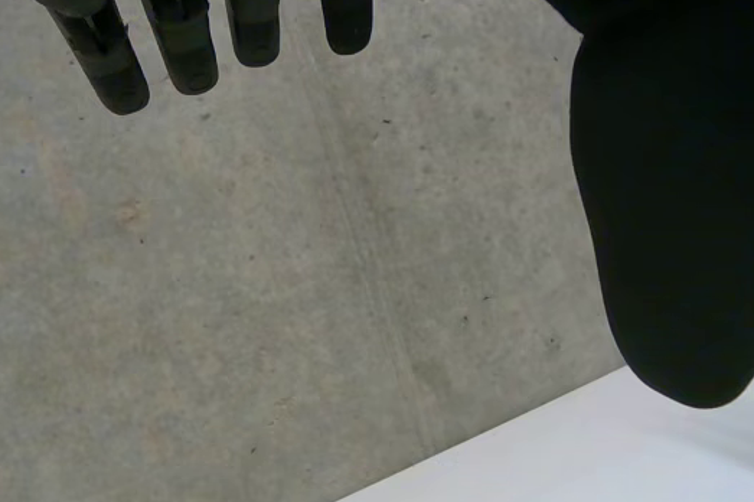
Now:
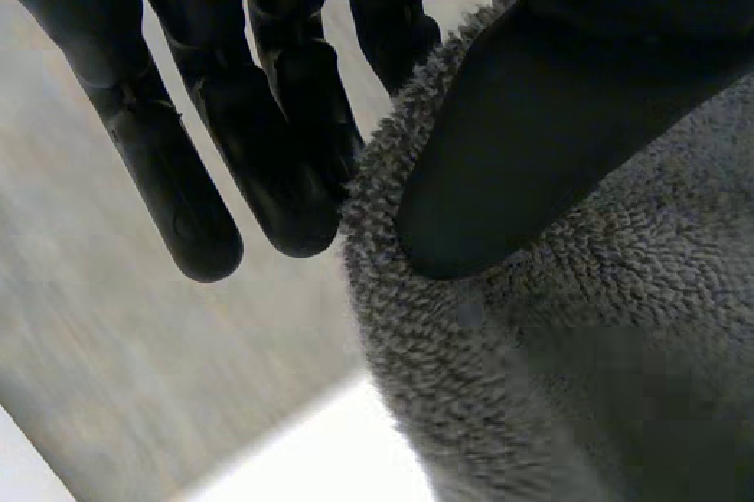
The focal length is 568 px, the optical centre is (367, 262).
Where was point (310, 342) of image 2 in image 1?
[233, 491]
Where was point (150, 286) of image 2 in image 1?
[83, 404]
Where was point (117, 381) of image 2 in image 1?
[18, 497]
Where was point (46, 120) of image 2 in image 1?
[23, 215]
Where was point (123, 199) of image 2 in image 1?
[80, 311]
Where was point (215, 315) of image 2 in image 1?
[143, 446]
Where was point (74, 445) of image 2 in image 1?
out of view
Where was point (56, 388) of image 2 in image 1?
out of view
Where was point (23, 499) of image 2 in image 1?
out of view
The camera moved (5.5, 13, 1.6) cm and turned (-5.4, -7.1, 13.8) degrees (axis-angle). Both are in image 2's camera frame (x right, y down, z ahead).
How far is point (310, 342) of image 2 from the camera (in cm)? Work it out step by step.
In image 1: (233, 491)
Lens distortion: small
Corrected for the turn = (233, 491) rotated by (5.4, 7.1, -13.8) degrees = (357, 444)
Parallax in y = 444 − 342 = 102 px
Pixels from centre = 444 − 262 = 182 px
Depth = (focal length × move down − pixels from centre × move ahead) / parallax = (568 × 13 − 182 × 1.6) / 102 = (7384 − 291.2) / 102 = 7092.8 / 102 = 69.5 cm
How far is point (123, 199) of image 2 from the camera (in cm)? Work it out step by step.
In image 1: (80, 311)
Lens distortion: small
Corrected for the turn = (80, 311) rotated by (5.4, 7.1, -13.8) degrees = (177, 312)
Parallax in y = 312 − 199 = 113 px
Pixels from centre = 312 − 262 = 50 px
Depth = (focal length × move down − pixels from centre × move ahead) / parallax = (568 × 13 − 50 × 1.6) / 113 = (7384 − 80) / 113 = 7304 / 113 = 64.6 cm
